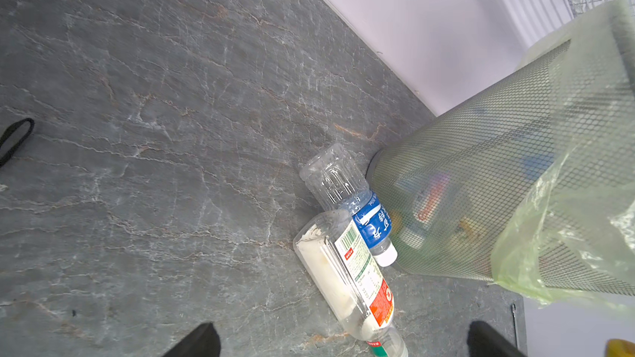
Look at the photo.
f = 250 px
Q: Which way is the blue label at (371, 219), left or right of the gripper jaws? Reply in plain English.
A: To line up with the blue label at (371, 219), the gripper must shift right.
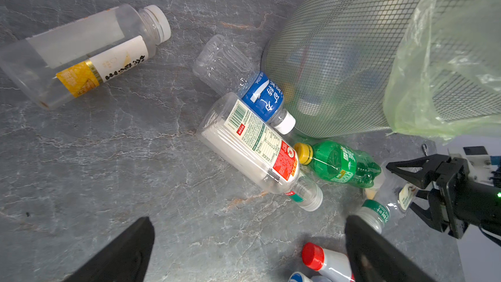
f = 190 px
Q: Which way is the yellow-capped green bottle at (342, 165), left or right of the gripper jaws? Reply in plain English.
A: To line up with the yellow-capped green bottle at (342, 165), the gripper must shift right.
